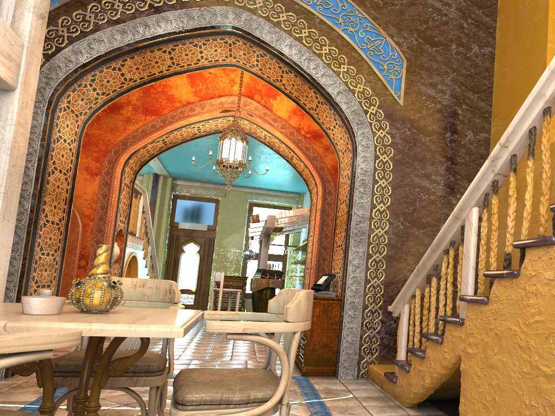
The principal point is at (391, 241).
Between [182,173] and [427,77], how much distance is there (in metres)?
10.8

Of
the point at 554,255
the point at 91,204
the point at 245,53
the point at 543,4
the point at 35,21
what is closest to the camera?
the point at 554,255

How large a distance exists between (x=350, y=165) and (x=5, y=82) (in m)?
3.92

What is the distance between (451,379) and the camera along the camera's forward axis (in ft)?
15.4

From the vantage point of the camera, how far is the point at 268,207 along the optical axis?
16.7 metres

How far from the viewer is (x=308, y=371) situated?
599 cm

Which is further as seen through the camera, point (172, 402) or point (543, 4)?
point (543, 4)

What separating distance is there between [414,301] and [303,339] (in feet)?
7.33

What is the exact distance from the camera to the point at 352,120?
6234 millimetres

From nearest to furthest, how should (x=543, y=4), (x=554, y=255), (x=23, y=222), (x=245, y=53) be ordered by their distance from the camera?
(x=554, y=255) < (x=23, y=222) < (x=543, y=4) < (x=245, y=53)

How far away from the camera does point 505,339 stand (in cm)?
308

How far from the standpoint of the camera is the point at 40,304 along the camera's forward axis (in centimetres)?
202

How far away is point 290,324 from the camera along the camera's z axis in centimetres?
236

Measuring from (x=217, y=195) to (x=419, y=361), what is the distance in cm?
1350

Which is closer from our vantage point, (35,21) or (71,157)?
(35,21)

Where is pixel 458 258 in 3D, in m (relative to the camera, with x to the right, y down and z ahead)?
(1.01, 0.25, 6.66)

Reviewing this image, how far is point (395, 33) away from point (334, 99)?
4.55 feet

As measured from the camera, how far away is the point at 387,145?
21.2 ft

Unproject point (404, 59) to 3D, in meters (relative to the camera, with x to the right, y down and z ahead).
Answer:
(0.18, -2.60, 6.60)

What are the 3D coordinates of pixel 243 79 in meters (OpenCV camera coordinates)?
(-2.79, -3.04, 8.71)

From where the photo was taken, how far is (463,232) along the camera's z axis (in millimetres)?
4022

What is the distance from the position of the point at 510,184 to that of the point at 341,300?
3.41 meters

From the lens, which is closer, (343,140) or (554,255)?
(554,255)
